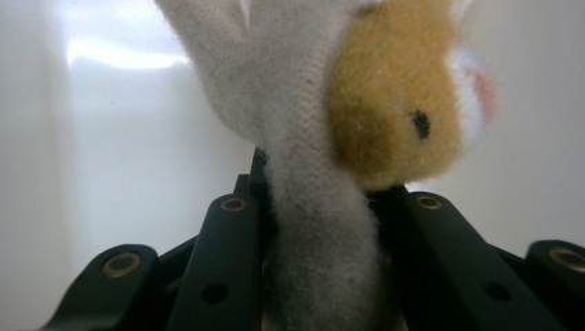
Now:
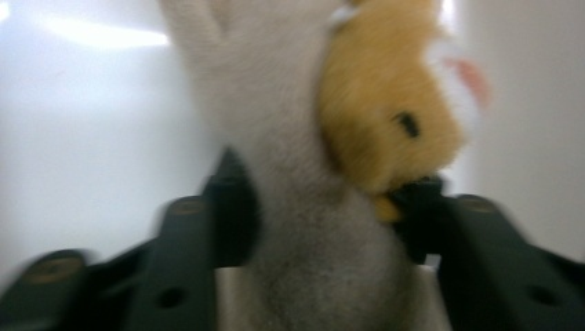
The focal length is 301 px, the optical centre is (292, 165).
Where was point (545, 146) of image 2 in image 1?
[495, 146]
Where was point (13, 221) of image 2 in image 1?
[81, 209]
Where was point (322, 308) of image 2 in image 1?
moved
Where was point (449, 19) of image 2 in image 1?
hidden
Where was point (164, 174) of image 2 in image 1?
[191, 172]
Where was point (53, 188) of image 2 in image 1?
[109, 184]
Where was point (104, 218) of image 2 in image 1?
[146, 207]
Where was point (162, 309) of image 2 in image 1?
on the gripper
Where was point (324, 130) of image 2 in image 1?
moved
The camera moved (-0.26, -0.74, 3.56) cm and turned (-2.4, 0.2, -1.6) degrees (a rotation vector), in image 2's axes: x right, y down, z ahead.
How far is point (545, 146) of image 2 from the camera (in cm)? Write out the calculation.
Match in image 1: (495, 146)
Lens distortion: small
Without the rotation = (495, 146) rotated by (2.4, -0.2, 1.6) degrees = (495, 139)
Shift in x = 495 - 545 = -50 px
Pixels from centre = 495 - 292 = 203 px
Depth = (focal length * move right - pixels from centre * move ahead) / shift = (301 * (-0.26) - 203 * 3.56) / (-50) = (-78.26 - 722.68) / (-50) = -800.94 / (-50) = 16.0 cm
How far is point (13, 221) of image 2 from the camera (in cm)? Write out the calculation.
Match in image 1: (81, 209)
Lens distortion: small
Without the rotation = (81, 209) rotated by (2.4, -0.2, 1.6) degrees = (79, 190)
Shift in x = 79 - 13 = 66 px
Pixels from centre = 79 - 292 = -213 px
Depth = (focal length * move right - pixels from centre * move ahead) / shift = (301 * (-0.26) - (-213) * 3.56) / 66 = (-78.26 - (-758.28)) / 66 = 680.02 / 66 = 10.3 cm
